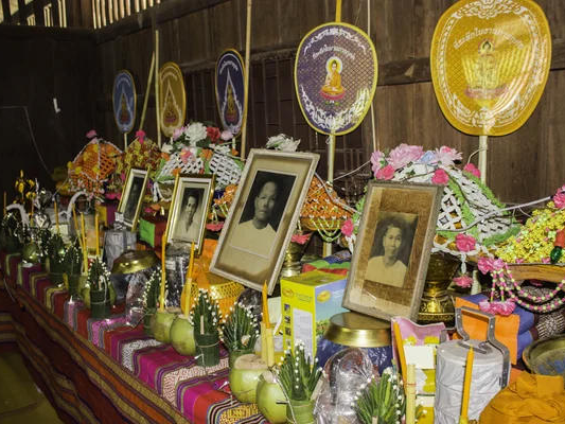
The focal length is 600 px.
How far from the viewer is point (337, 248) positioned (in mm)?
2701

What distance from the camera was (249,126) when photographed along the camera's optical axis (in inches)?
134

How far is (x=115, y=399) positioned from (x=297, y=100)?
1594mm

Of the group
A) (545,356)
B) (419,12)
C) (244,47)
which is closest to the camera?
(545,356)

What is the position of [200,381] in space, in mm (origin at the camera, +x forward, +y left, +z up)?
(1721, 235, -486)

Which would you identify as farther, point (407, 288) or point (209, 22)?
point (209, 22)

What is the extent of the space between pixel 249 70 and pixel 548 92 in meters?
1.77

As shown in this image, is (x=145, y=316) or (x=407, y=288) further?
(x=145, y=316)

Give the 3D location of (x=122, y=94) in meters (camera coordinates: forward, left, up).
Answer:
(4.73, 1.27, 0.93)

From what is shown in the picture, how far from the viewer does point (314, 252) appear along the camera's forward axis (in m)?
3.08

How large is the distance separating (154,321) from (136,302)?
0.98ft

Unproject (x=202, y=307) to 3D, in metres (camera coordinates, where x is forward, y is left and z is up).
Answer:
(1.81, 0.24, -0.29)

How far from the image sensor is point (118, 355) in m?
2.10

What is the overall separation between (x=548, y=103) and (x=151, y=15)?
3079mm

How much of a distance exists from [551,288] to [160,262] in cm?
150

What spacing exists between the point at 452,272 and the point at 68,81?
433 centimetres

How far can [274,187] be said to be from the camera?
2.13 metres

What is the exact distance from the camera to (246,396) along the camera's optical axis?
5.05 feet

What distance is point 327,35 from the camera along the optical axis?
2605 mm

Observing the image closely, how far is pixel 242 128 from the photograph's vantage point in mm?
3356

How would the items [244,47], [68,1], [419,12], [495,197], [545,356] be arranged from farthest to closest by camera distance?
[68,1] → [244,47] → [419,12] → [495,197] → [545,356]

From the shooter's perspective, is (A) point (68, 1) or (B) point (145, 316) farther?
(A) point (68, 1)

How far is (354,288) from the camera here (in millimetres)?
1700
